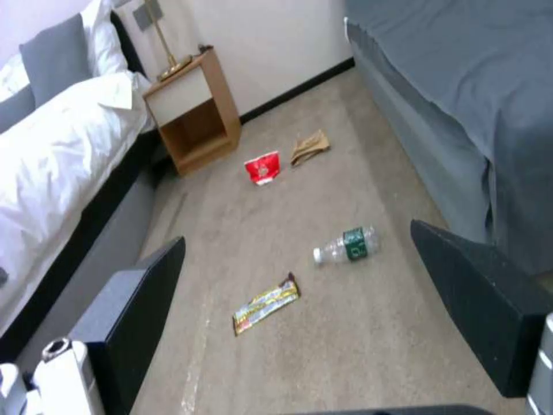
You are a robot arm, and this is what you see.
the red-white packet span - 0.152 m
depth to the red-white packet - 1.305 m
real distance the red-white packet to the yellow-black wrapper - 0.594 m
